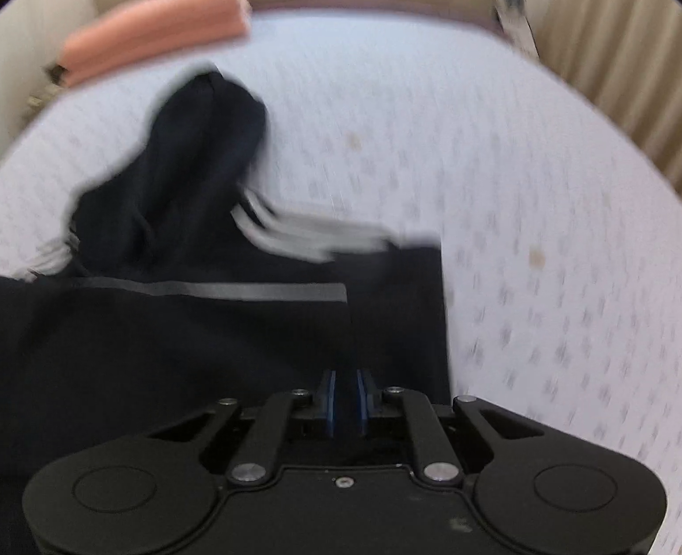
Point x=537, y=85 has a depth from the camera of 76 cm.
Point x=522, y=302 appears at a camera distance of 29 cm.
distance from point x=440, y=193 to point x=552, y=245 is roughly 16 cm
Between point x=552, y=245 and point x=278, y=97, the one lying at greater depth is point x=278, y=97.
